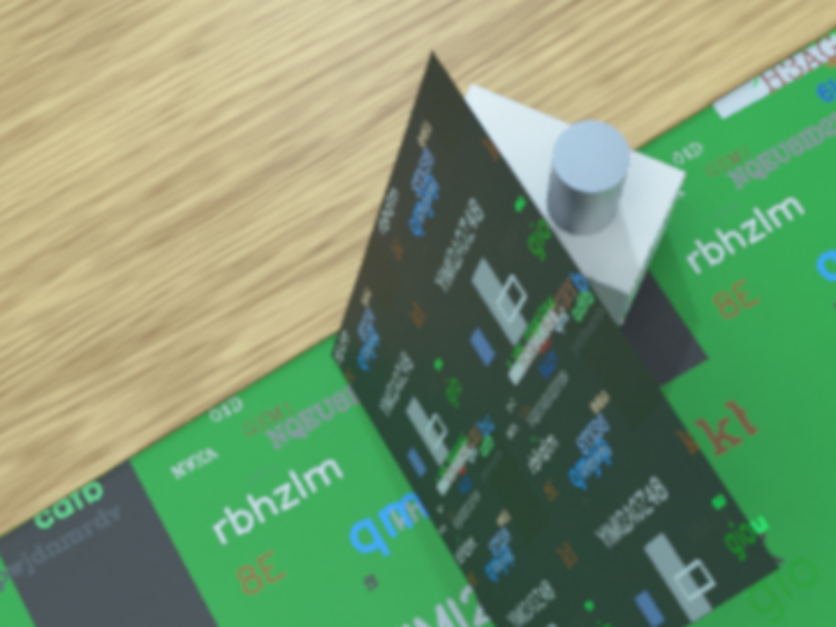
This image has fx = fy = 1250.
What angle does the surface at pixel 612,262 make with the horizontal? 0 degrees
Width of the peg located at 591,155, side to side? 19 mm
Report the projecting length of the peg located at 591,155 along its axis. 27 mm
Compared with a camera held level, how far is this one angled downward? 70 degrees
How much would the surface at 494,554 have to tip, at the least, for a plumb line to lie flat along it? 17 degrees
